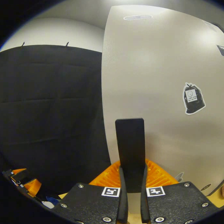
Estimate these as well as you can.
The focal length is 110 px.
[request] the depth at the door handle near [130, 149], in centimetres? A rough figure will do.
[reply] roughly 11 cm
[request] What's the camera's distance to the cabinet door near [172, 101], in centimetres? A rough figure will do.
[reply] roughly 15 cm
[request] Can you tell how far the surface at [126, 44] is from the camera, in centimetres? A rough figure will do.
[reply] roughly 19 cm
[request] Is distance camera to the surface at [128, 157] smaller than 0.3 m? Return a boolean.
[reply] true
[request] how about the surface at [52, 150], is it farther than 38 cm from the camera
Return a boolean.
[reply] true
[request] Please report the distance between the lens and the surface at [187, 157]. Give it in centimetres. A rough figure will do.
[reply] roughly 13 cm
